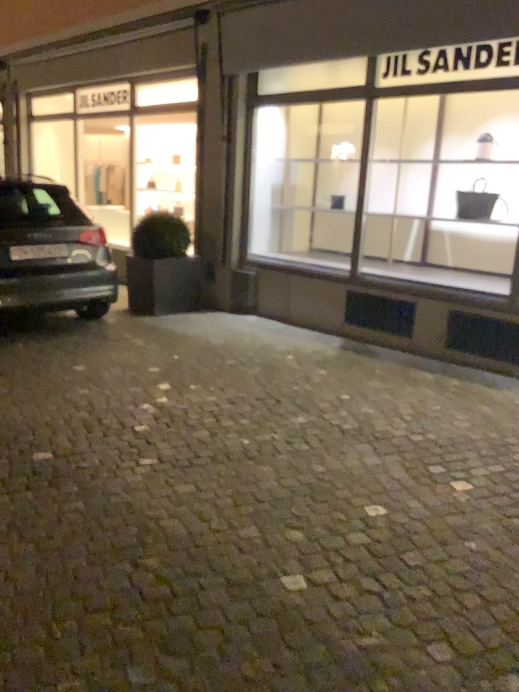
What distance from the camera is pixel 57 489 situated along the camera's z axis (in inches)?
128

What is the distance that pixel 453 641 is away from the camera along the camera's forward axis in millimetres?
2230

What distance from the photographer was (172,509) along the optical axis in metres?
3.09

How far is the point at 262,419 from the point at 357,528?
1.37m

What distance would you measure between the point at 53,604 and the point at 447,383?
330cm

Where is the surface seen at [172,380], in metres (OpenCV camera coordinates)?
(-0.61, 0.24, 4.95)

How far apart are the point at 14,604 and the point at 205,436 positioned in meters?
1.71

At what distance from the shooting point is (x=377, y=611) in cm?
238

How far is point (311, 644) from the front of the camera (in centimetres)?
220

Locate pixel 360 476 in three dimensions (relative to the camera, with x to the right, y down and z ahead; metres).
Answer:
(0.49, 0.64, 3.46)

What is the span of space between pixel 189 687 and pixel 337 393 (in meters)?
2.85

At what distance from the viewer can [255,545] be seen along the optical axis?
2795 millimetres

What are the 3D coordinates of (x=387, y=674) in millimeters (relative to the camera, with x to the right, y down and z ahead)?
(376, 965, 2074)

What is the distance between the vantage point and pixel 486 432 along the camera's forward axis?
405 centimetres

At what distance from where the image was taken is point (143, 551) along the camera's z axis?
2.73 m

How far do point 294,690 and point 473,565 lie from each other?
1.00 metres

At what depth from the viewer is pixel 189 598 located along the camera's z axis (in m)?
2.43
